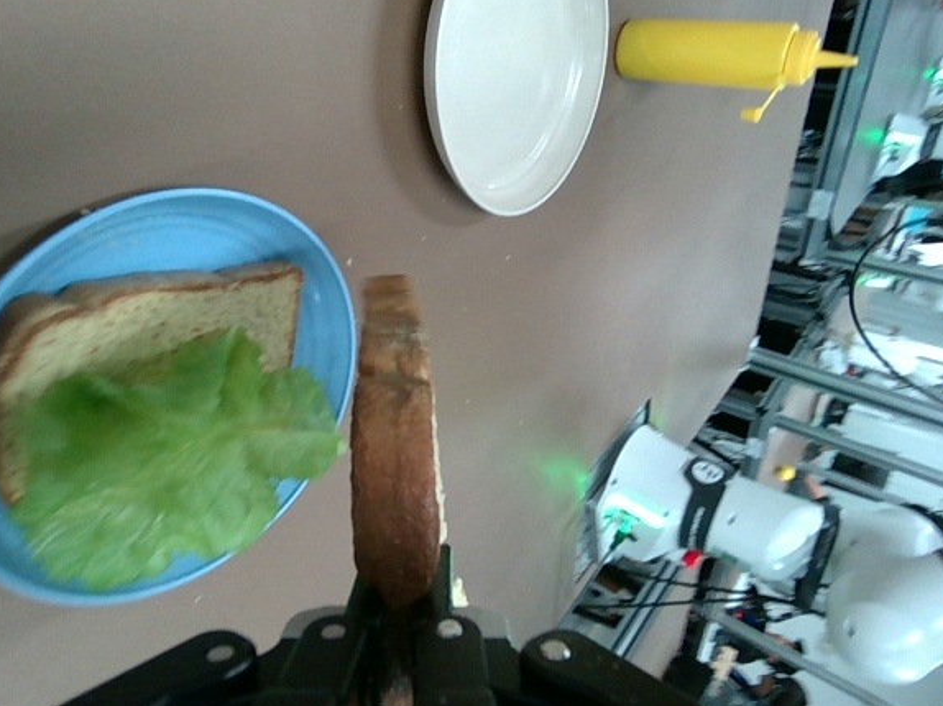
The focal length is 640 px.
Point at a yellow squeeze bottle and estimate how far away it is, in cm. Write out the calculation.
Position in the image: (756, 55)
Opposite edges: (616, 68), (812, 73)
Apparent size = √((812 − 616)² + (73 − 68)²) = 196 px
Physical size ≈ 15.2 cm
Distance from the camera = focal length × physical size / apparent size = 640 × 15.2 / 196 = 49.6 cm
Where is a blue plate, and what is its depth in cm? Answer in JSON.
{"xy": [183, 227], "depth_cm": 29.2}
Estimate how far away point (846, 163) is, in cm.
180.2
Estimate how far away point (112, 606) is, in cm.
32.7
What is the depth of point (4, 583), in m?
0.25
